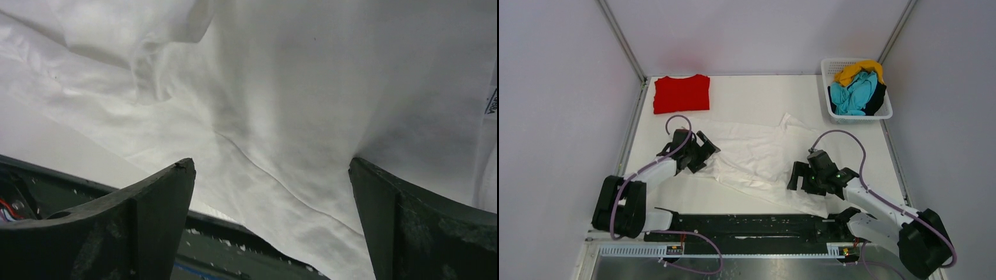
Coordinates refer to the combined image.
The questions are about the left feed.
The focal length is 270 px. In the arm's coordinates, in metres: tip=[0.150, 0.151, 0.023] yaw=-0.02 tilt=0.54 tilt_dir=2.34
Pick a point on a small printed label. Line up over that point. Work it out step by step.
Small printed label: at (495, 103)
Spot straight below the gripper: (283, 145)
Gap right in the picture ≈ 0.097 m
Gap up in the picture ≈ 0.041 m
Picture right, in the arm's axes = (cos(yaw), sin(yaw)) = (cos(-0.02), sin(-0.02)) = (1.000, -0.020)
Picture up, in the arm's axes = (-sin(yaw), cos(yaw)) = (0.020, 1.000)
Move = gap right × picture right + gap up × picture up = 0.097 × (1.000, -0.020) + 0.041 × (0.020, 1.000) = (0.098, 0.039) m
Target = tip + move = (0.150, 0.151) + (0.098, 0.039) = (0.248, 0.190) m
Distance to move = √(0.098² + 0.039²) = 0.105 m
Lined up before the move (within 0.02 m)? 0.105 ≥ 0.02, so no
